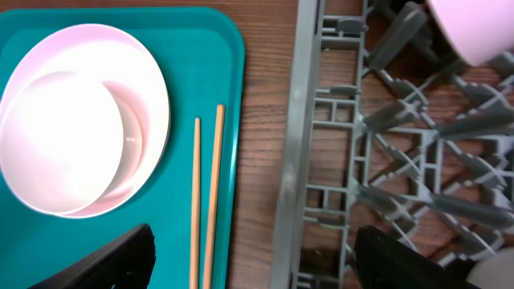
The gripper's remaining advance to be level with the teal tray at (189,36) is 20.0 cm.
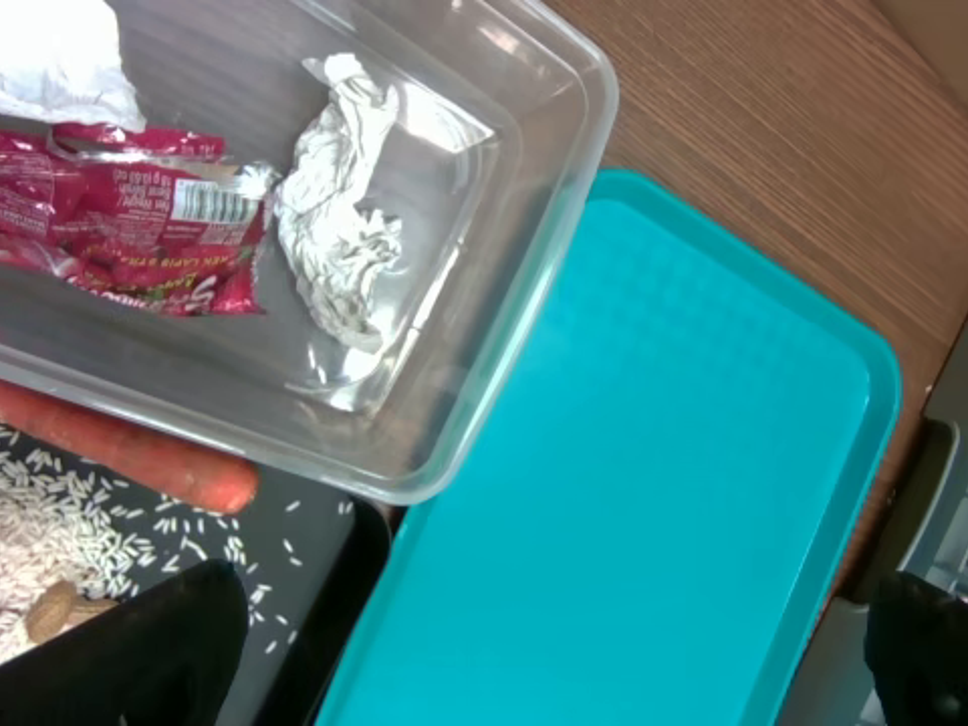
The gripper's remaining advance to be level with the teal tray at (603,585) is 22.4 cm.
